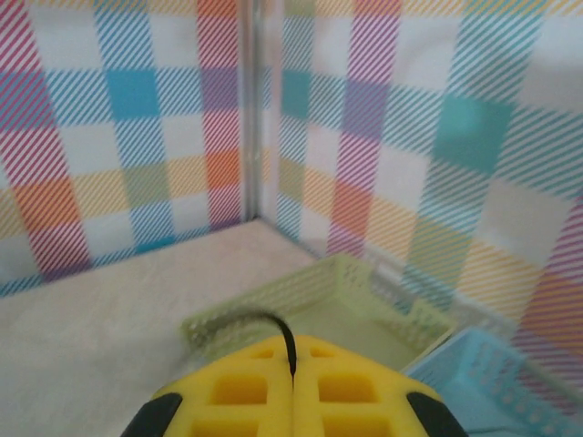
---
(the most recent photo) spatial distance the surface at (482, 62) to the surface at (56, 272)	78 centimeters.
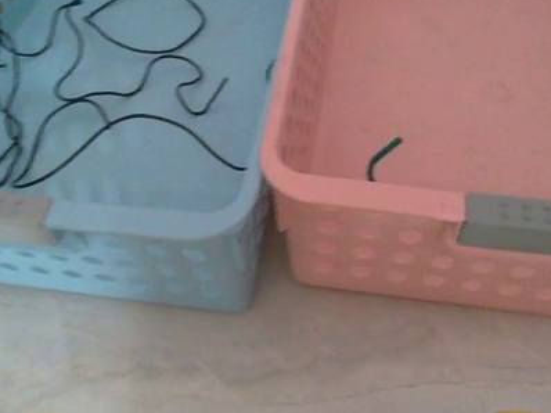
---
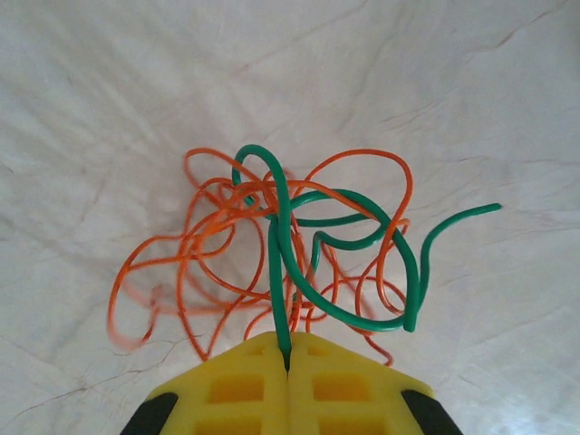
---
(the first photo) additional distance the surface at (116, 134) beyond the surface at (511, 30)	26 centimeters.
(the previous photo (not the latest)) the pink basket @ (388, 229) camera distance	18 centimeters.
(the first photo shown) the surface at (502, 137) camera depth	42 centimeters.
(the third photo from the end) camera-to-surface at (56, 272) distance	68 centimeters.
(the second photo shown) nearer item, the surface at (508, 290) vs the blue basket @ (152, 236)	The blue basket @ (152, 236).
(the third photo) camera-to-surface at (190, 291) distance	15 centimeters.
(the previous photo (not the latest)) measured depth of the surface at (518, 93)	31 centimeters.
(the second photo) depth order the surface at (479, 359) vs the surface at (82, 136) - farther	The surface at (82, 136).
